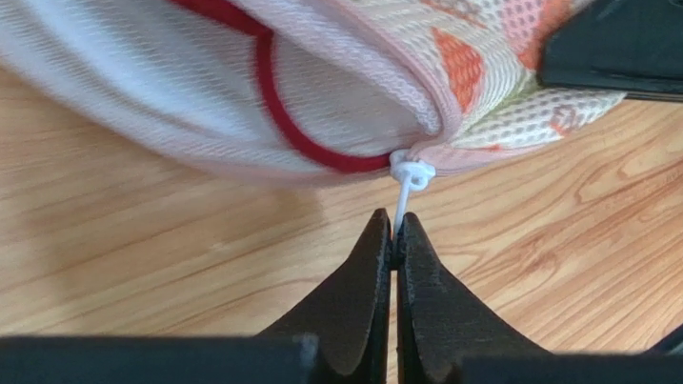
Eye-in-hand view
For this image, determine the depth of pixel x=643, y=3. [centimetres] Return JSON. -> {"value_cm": 14}
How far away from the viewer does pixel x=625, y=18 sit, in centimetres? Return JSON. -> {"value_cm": 14}
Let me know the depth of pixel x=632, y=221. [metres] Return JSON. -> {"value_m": 0.23}
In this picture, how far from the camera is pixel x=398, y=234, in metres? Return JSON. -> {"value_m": 0.13}
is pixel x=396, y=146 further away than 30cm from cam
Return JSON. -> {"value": false}
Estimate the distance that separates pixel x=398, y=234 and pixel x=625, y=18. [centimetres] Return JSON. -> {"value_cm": 8}
